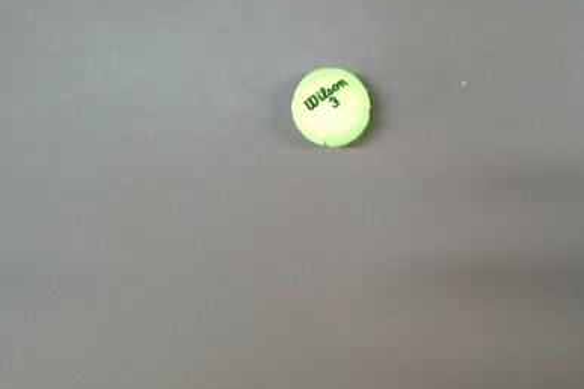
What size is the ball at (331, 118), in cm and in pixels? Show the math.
Actual size ≈ 6.6 cm
Edge pixels: (331, 68), (331, 147)
Size in pixels = 147 − 68 = 79 px
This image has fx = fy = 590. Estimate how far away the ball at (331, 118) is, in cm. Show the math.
Depth = focal length × actual size ÷ size in pixels = 590 × 6.6 ÷ 79 = 49.3 cm
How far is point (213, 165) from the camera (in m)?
0.567
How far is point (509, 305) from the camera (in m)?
0.585
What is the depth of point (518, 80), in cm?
54.2
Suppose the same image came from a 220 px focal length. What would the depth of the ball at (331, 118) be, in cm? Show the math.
Depth = focal length × actual size ÷ size in pixels = 220 × 6.6 ÷ 79 = 18.4 cm
